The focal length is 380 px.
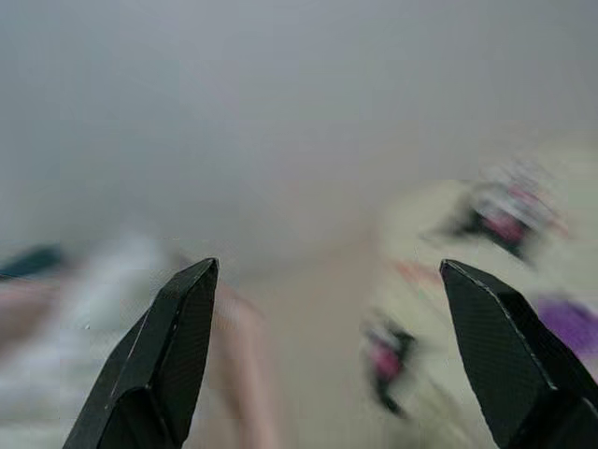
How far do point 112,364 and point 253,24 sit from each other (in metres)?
0.859

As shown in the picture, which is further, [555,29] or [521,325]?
[555,29]

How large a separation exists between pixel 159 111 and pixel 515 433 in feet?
2.891

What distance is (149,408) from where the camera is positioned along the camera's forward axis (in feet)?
0.219

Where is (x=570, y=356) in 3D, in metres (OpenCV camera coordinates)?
(0.054, 0.027, 0.074)

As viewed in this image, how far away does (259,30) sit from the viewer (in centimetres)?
81.1

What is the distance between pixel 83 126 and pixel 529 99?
967 mm

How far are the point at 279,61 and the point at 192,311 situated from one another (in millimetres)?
855

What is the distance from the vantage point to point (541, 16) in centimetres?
79.0

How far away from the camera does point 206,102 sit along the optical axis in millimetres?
850

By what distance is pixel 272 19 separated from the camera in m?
0.812

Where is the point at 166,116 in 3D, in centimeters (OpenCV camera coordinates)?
(-29.5, -23.0, 83.9)

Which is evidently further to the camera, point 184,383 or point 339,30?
point 339,30

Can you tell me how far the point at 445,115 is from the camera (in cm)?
84.1

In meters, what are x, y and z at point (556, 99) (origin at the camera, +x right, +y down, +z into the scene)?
(0.549, -0.257, 0.804)

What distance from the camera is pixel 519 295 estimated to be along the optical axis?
3.39 inches

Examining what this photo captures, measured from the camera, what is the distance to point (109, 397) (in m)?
0.065

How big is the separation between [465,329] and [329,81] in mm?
871

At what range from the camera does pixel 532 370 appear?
2.78 inches

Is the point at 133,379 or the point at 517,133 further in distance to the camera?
the point at 517,133
